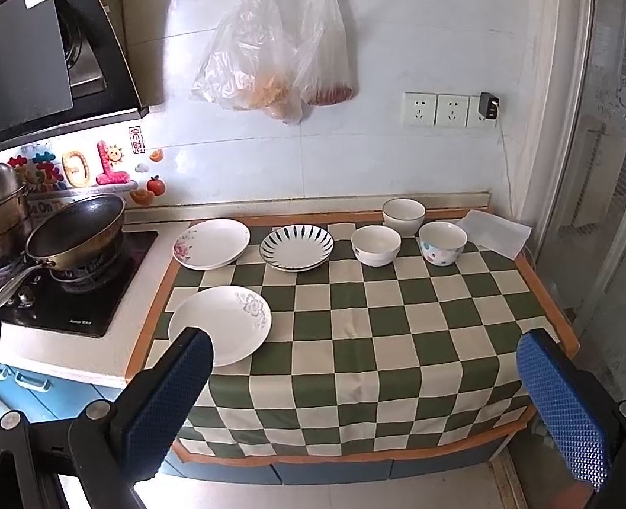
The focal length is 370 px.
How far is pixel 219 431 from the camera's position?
68.1cm

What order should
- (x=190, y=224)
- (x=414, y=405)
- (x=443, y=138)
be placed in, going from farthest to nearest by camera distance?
(x=190, y=224) → (x=443, y=138) → (x=414, y=405)

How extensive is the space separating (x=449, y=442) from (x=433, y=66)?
0.93 meters

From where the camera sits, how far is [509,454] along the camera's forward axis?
39.35 inches

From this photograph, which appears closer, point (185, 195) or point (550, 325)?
point (550, 325)

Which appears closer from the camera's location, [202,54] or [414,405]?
[414,405]

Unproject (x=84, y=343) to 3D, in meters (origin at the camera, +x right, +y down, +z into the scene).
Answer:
(-0.511, 0.203, 0.678)

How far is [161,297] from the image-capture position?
0.79 meters

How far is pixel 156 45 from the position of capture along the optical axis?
75.2 cm

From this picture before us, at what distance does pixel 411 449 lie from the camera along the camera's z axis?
2.495ft

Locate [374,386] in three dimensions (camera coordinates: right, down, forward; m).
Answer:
(0.101, 0.229, 0.599)

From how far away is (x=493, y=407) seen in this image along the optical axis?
26.00 inches

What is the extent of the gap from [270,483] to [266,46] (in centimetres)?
122.4

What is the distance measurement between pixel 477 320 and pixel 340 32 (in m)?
0.69

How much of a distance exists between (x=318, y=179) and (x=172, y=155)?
1.381ft

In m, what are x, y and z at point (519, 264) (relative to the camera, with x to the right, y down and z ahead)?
(0.500, 0.032, 0.792)

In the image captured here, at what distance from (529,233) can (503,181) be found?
0.632 feet

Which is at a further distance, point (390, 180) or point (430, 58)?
point (390, 180)

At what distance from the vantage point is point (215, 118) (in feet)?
2.89

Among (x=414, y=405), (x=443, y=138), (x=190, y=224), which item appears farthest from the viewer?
(x=190, y=224)

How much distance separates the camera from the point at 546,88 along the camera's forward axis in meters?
0.66

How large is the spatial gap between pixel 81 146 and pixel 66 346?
59.5cm

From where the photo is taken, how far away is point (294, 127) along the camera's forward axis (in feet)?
2.94
